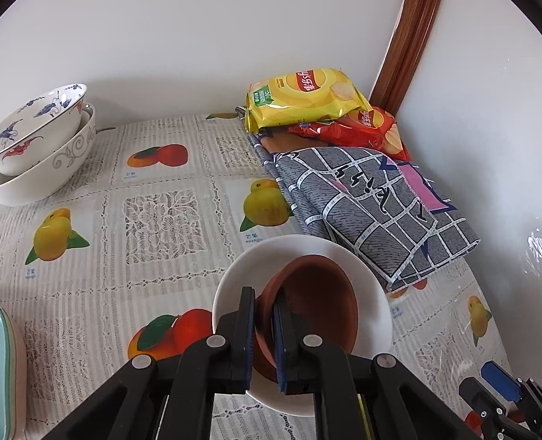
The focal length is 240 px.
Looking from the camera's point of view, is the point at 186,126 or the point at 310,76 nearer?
the point at 310,76

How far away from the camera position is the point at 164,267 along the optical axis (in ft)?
0.642

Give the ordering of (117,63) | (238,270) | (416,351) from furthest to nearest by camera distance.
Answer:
1. (117,63)
2. (416,351)
3. (238,270)

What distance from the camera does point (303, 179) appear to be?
0.237 meters

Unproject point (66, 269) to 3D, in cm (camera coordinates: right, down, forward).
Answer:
(-19.7, 4.4, 16.5)

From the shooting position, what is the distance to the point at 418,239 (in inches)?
9.76

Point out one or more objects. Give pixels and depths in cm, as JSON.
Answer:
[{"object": "white bowl", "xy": [375, 306], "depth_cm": 15.6}, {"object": "fruit-print tablecloth", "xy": [157, 220], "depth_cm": 22.5}, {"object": "folded grey checked cloth", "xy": [375, 205], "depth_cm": 26.7}, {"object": "small brown bowl", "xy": [315, 306], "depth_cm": 13.3}]

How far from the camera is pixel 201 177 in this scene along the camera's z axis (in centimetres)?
26.9

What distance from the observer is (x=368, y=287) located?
0.539ft

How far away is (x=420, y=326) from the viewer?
0.207 meters

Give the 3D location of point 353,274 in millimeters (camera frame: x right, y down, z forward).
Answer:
(63, 41, 171)

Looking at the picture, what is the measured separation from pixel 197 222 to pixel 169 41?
0.997 ft

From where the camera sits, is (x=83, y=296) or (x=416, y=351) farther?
(x=416, y=351)

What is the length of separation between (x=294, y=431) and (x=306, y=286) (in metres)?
0.122

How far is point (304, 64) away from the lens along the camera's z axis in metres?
0.397

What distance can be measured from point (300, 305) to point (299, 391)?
0.072 metres

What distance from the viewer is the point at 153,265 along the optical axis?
0.638 ft

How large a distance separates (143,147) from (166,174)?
79 millimetres
